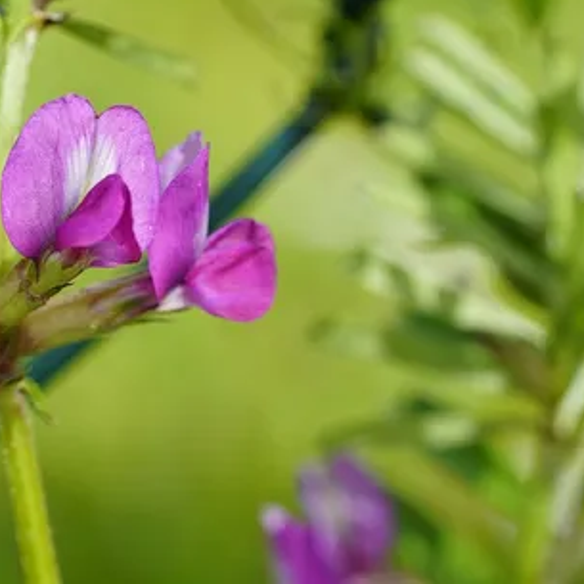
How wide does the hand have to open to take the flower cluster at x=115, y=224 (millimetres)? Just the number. 20
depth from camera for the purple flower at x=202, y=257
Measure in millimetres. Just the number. 190
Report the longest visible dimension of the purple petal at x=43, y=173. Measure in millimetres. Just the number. 12
